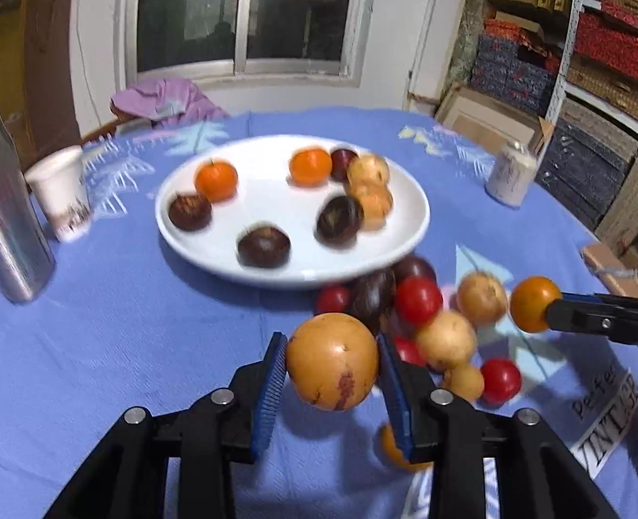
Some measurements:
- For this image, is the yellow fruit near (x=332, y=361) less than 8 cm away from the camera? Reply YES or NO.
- NO
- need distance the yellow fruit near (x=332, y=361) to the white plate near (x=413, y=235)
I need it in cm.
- 14.8 cm
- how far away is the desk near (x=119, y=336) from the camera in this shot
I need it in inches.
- 6.7 in
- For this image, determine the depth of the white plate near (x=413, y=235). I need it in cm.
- 22.1 cm
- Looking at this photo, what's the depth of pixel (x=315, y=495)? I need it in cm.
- 11.5 cm
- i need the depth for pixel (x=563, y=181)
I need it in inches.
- 36.3 in
